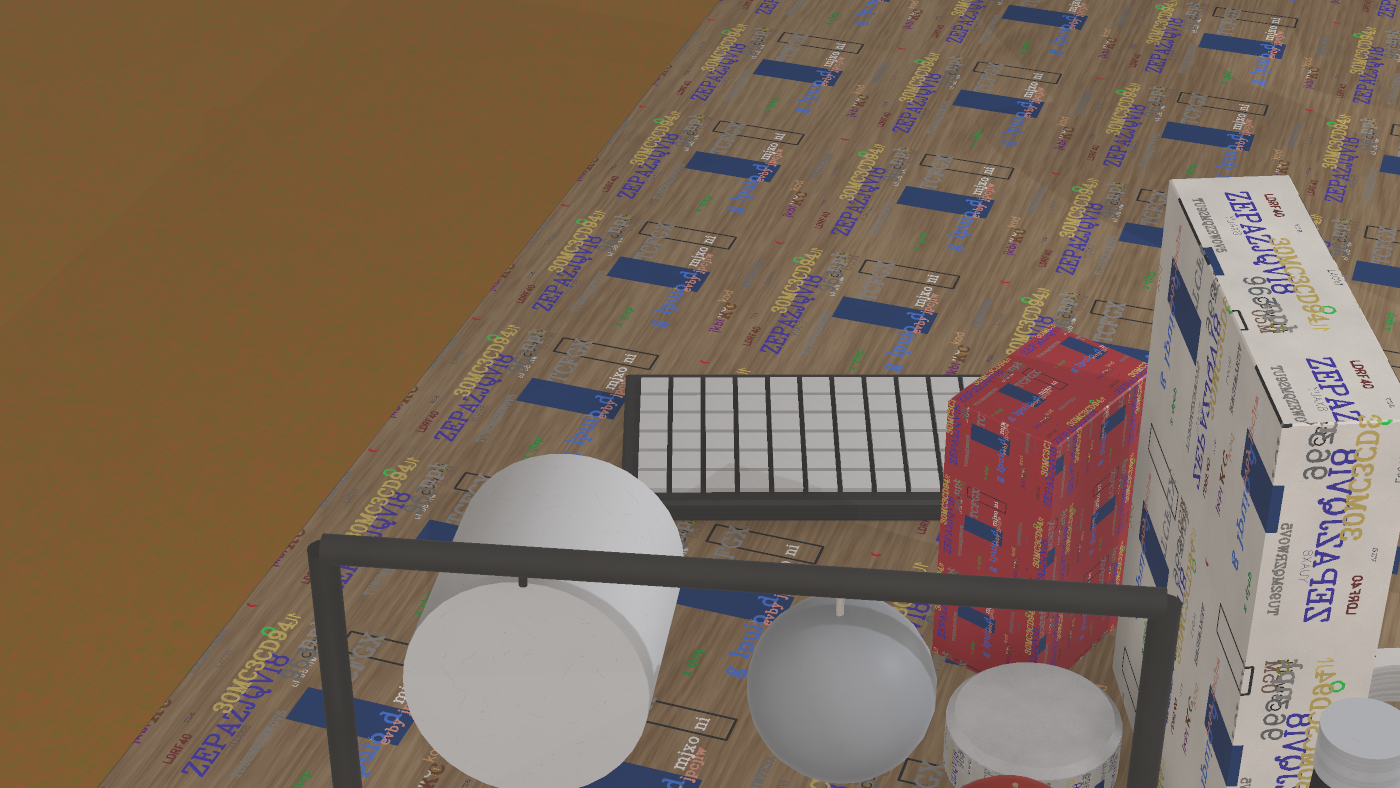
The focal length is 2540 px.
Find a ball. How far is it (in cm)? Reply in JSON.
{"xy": [841, 689], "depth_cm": 86.1}
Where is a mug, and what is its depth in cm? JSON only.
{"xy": [544, 642], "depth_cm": 89.2}
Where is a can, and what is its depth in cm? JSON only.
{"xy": [1032, 728], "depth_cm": 121.9}
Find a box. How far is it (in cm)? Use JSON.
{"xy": [1038, 493], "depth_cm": 122.1}
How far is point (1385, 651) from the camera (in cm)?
128.4
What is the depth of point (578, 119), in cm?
318.7
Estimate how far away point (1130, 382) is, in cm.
124.5
